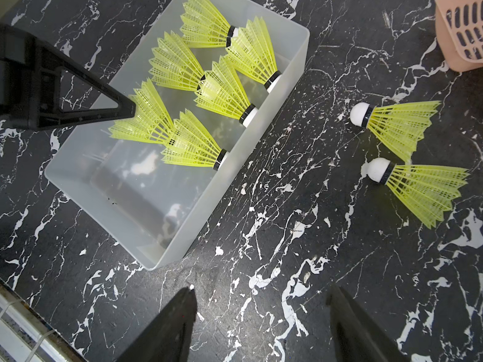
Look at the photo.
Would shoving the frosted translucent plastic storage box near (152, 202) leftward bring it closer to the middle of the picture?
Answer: no
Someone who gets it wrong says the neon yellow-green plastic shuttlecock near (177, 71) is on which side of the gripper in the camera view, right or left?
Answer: right
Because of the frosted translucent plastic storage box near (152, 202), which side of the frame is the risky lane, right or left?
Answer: left
